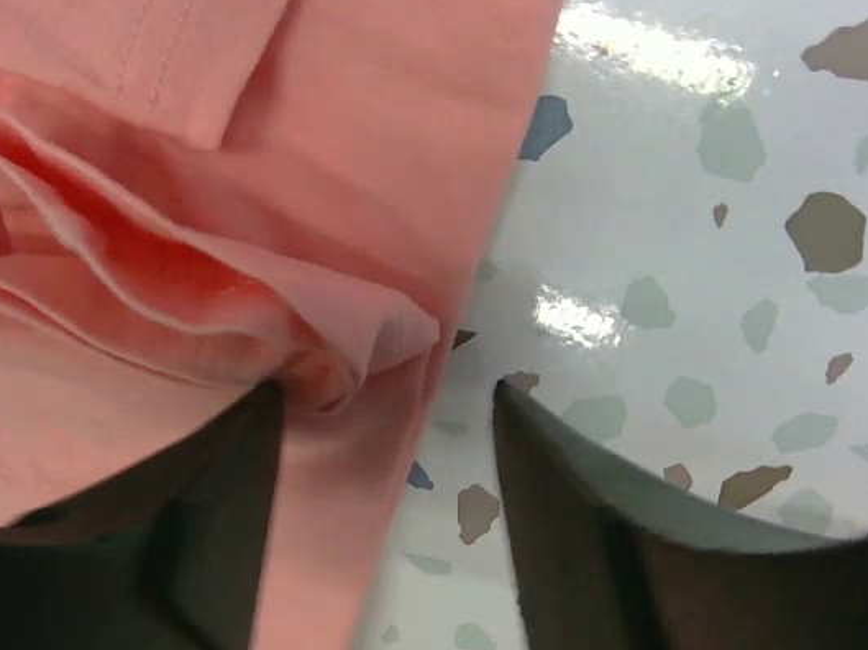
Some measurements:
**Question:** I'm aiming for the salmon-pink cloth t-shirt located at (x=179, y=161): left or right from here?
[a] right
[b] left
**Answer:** [b]

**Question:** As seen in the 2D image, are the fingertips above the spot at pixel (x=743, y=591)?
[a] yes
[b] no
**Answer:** [a]

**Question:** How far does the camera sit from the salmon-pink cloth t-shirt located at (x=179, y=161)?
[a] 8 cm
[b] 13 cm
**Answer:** [b]

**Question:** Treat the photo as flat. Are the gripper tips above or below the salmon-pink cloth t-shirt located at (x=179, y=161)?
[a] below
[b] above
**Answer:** [a]

